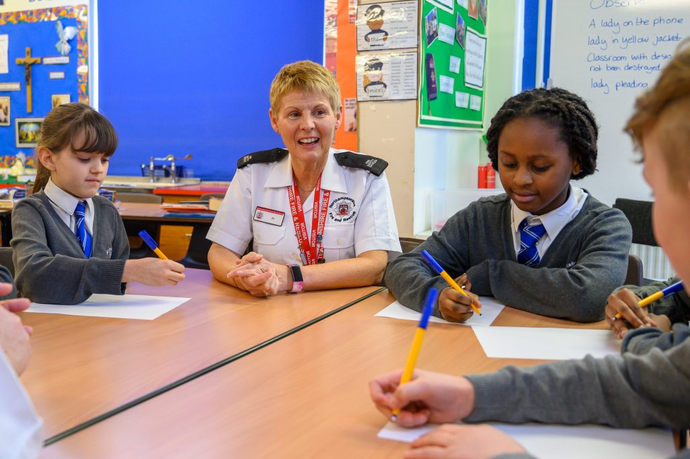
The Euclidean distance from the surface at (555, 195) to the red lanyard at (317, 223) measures 0.71 m.
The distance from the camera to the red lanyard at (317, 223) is 2.70 m.
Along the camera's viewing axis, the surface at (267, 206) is 2.73 m out.
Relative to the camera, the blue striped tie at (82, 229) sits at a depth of 2.53 m.
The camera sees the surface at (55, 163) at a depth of 2.51 m.
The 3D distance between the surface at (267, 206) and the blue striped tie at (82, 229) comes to 0.52 m.
